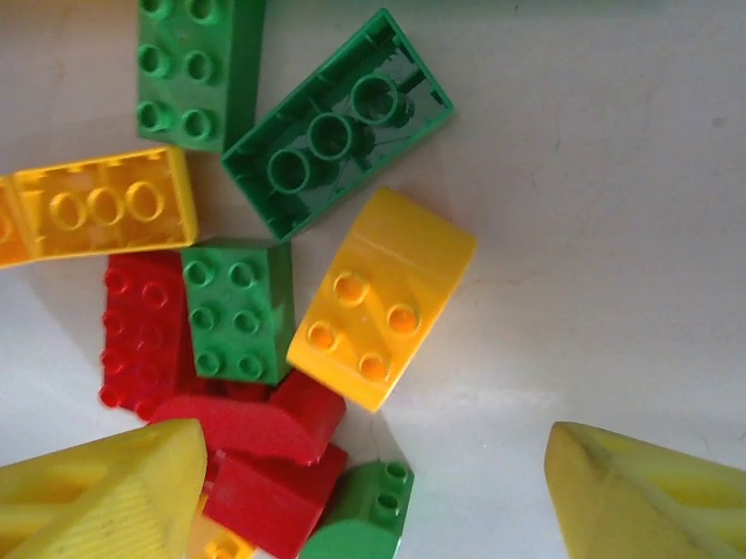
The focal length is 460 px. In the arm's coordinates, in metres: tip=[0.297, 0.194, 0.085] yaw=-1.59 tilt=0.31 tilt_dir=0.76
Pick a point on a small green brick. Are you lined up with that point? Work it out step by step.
Small green brick: at (239, 280)
Spot straight below the gripper: (402, 376)
Gap right in the image ≈ -0.056 m
Gap up in the image ≈ 0.020 m
Image right, in the arm's axes = (cos(yaw), sin(yaw)) = (cos(-1.59), sin(-1.59)) = (-0.019, -1.000)
Image up, in the arm's axes = (-sin(yaw), cos(yaw)) = (1.000, -0.019)
Move = gap right × image right + gap up × image up = -0.056 × (-0.019, -1.000) + 0.020 × (1.000, -0.019) = (0.021, 0.056) m
New position = tip + move = (0.297, 0.194) + (0.021, 0.056) = (0.318, 0.250) m
Length of the move = √(0.021² + 0.056²) = 0.060 m
Lined up (within 0.02 m)? 0.060 ≥ 0.02, so no
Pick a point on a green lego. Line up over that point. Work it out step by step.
Green lego: at (201, 46)
Spot straight below the gripper: (402, 376)
Gap right in the image ≈ -0.064 m
Gap up in the image ≈ 0.090 m
Image right, in the arm's axes = (cos(yaw), sin(yaw)) = (cos(-1.59), sin(-1.59)) = (-0.019, -1.000)
Image up, in the arm's axes = (-sin(yaw), cos(yaw)) = (1.000, -0.019)
Move = gap right × image right + gap up × image up = -0.064 × (-0.019, -1.000) + 0.090 × (1.000, -0.019) = (0.091, 0.062) m
New position = tip + move = (0.297, 0.194) + (0.091, 0.062) = (0.388, 0.256) m
Length of the move = √(0.091² + 0.062²) = 0.110 m
Lined up before the move (within 0.02 m)? 0.110 ≥ 0.02, so no
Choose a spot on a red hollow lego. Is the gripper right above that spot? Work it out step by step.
Red hollow lego: at (271, 501)
Spot straight below the gripper: (402, 376)
Gap right in the image ≈ -0.046 m
Gap up in the image ≈ -0.056 m
Image right, in the arm's axes = (cos(yaw), sin(yaw)) = (cos(-1.59), sin(-1.59)) = (-0.019, -1.000)
Image up, in the arm's axes = (-sin(yaw), cos(yaw)) = (1.000, -0.019)
Move = gap right × image right + gap up × image up = -0.046 × (-0.019, -1.000) + (-0.056) × (1.000, -0.019) = (-0.055, 0.047) m
New position = tip + move = (0.297, 0.194) + (-0.055, 0.047) = (0.242, 0.241) m
Length of the move = √((-0.055)² + 0.047²) = 0.072 m
Lined up (within 0.02 m)? 0.072 ≥ 0.02, so no
